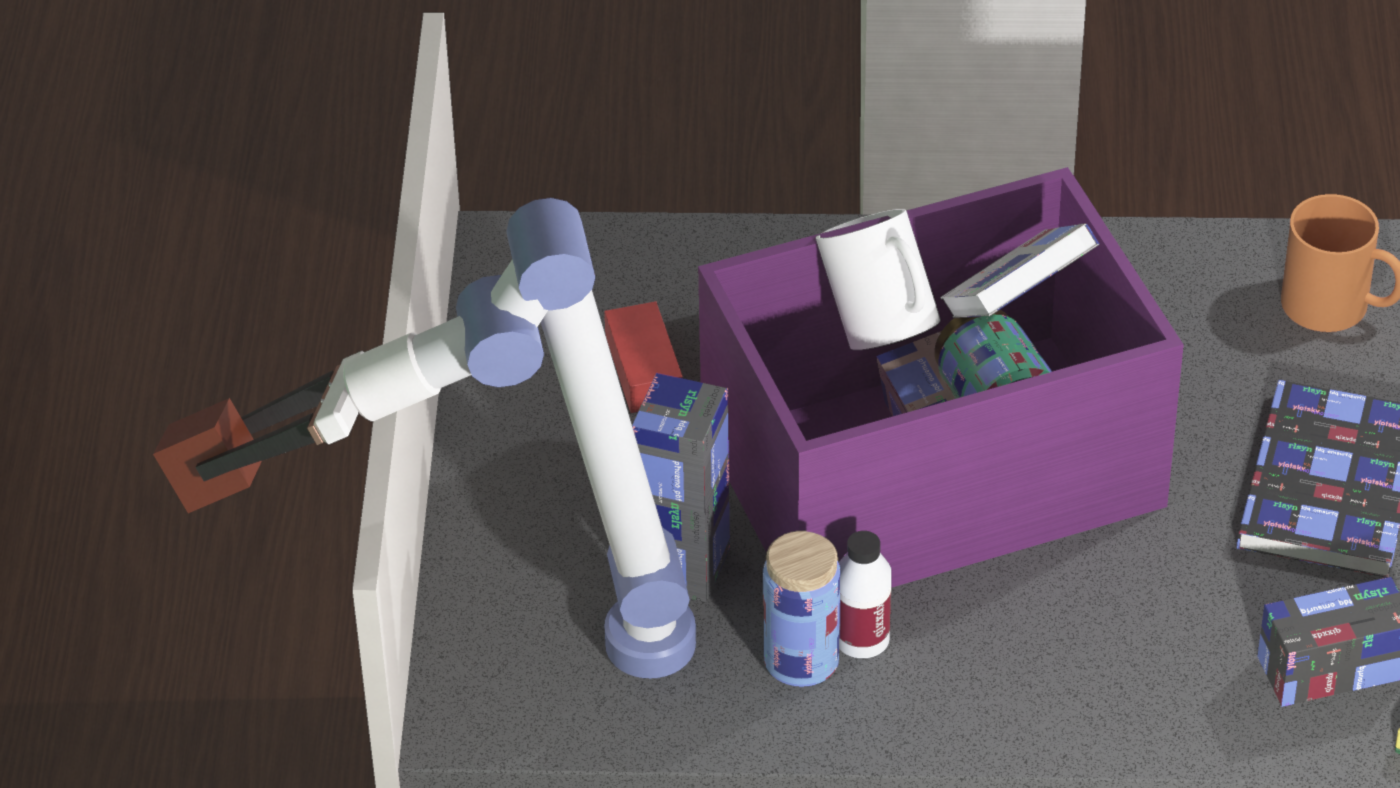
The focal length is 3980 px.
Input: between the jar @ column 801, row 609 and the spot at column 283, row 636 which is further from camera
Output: the spot at column 283, row 636
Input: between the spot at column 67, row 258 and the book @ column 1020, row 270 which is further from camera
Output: the spot at column 67, row 258
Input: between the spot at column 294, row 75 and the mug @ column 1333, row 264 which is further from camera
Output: the spot at column 294, row 75
